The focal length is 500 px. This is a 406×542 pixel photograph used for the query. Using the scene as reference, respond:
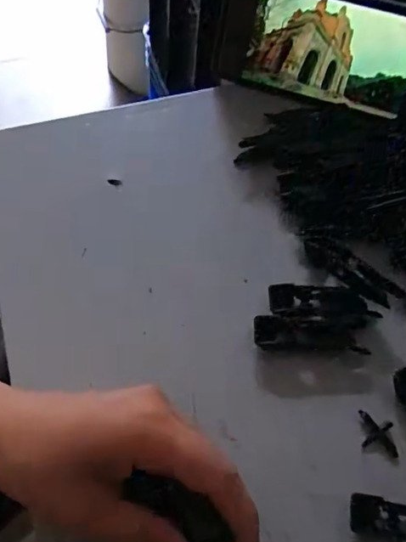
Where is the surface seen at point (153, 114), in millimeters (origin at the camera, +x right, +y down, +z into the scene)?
(-38, -120, 381)

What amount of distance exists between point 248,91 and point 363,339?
0.704ft

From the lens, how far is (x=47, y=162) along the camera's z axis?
360mm

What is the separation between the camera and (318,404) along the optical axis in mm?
287

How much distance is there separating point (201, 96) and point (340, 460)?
0.896 feet

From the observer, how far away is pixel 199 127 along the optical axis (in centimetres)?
36.9

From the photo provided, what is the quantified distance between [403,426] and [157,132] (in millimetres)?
255

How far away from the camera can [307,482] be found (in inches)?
10.58

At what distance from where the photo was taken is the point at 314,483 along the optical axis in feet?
0.882

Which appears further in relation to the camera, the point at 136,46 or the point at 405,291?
the point at 136,46

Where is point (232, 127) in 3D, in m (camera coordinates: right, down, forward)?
(0.021, -0.106, 0.370)

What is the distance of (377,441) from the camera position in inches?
11.04

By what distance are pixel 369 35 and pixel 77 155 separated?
0.223m

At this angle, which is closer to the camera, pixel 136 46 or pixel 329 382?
pixel 329 382

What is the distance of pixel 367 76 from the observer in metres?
0.376

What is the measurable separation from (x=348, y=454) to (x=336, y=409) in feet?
0.079

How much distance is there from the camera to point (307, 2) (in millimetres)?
353

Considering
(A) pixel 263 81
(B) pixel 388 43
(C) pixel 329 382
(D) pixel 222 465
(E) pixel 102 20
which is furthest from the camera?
(E) pixel 102 20

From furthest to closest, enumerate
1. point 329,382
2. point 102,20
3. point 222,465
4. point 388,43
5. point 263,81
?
1. point 102,20
2. point 263,81
3. point 388,43
4. point 329,382
5. point 222,465

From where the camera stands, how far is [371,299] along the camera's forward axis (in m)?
0.312

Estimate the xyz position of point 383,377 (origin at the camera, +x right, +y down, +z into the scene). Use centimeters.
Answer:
(10.3, 6.1, 29.5)

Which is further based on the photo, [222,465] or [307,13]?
[307,13]

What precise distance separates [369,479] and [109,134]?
28.7cm
